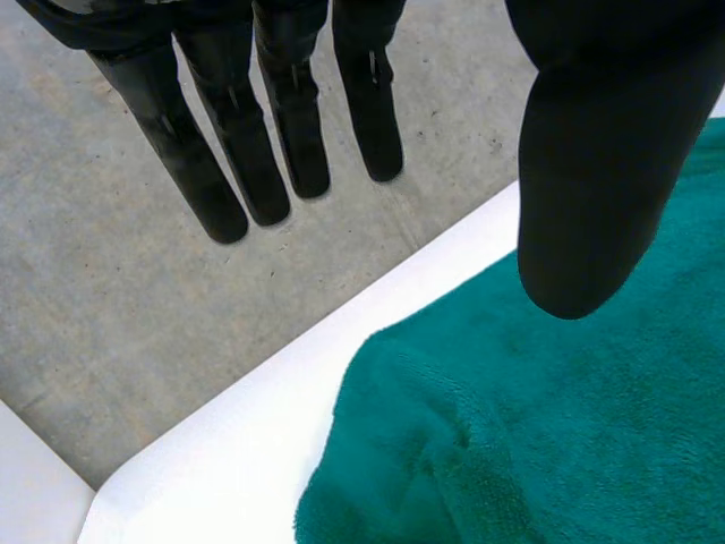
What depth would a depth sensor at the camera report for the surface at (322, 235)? Roughly 0.652 meters.
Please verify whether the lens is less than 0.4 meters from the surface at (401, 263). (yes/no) No.
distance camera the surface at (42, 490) Roughly 0.495 meters.
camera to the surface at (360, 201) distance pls Roughly 0.664 meters.
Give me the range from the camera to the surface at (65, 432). Roughly 0.567 meters.
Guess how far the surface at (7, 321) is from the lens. Roughly 0.532 meters.
